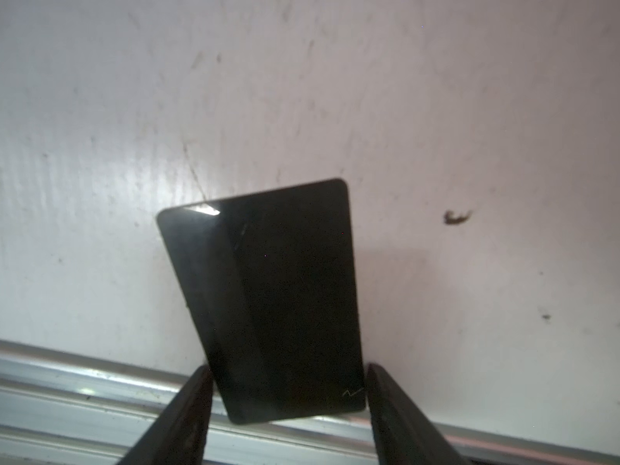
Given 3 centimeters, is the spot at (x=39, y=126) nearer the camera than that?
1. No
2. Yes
1
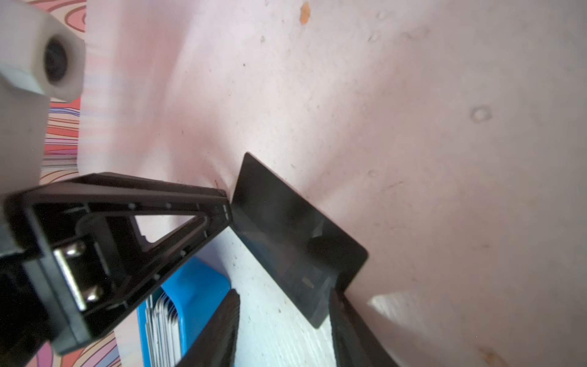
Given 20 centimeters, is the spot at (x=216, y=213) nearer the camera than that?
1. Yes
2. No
1
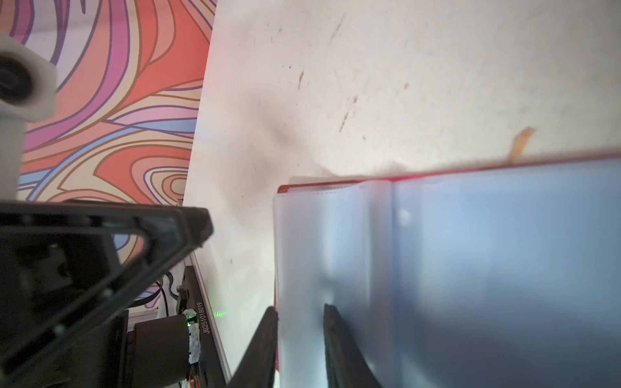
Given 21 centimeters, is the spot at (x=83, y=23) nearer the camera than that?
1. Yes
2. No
2
